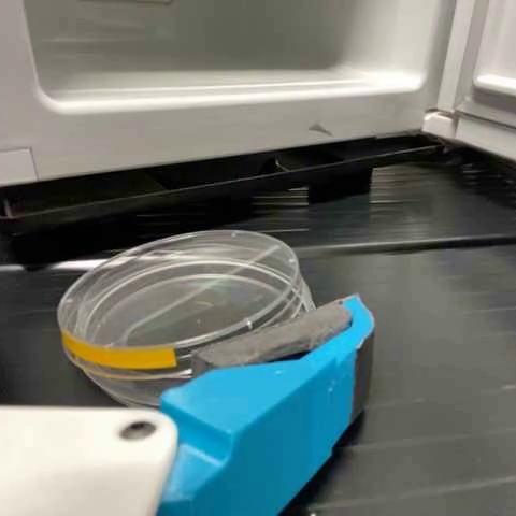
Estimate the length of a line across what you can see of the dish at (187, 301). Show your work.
Real size ≈ 10.2 cm
Opposite edges: (78, 366), (279, 240)
Apparent size = sqrt((279 - 78)^2 + (366 - 240)^2) = 237 px
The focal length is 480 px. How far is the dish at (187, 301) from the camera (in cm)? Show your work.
Depth = focal length * real size / apparent size = 480 * 10.2 / 237 = 20.7 cm
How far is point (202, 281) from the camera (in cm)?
22.9
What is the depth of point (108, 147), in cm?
25.0
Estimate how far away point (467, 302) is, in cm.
23.5
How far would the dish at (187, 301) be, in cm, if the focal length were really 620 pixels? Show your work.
Depth = focal length * real size / apparent size = 620 * 10.2 / 237 = 26.7 cm
